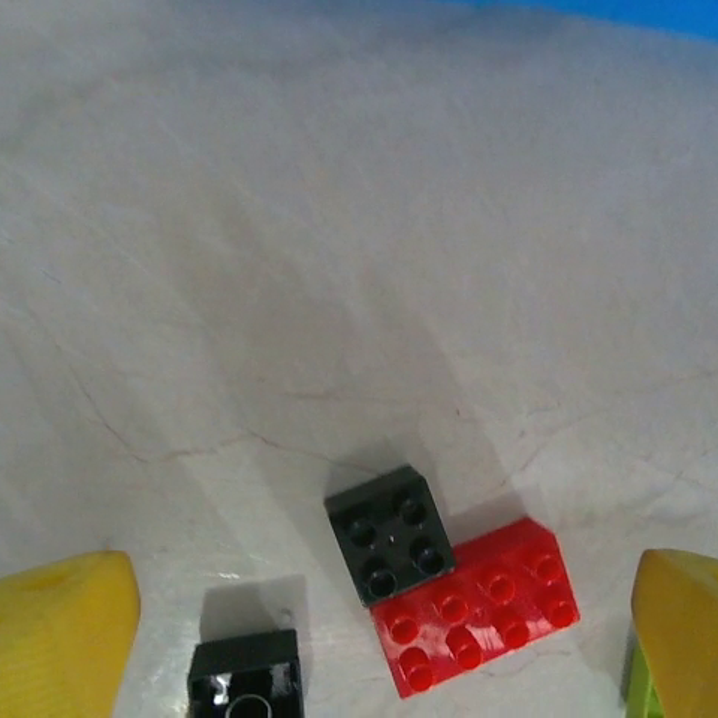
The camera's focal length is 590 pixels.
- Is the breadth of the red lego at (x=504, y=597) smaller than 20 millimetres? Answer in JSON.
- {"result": false}
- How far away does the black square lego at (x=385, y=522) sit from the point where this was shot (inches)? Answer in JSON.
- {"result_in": 7.0}
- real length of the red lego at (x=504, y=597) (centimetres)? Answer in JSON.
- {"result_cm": 6.2}
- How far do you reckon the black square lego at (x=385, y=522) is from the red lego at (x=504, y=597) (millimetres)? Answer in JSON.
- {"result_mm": 45}
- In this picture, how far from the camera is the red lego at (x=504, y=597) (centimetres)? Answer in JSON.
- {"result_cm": 18.1}
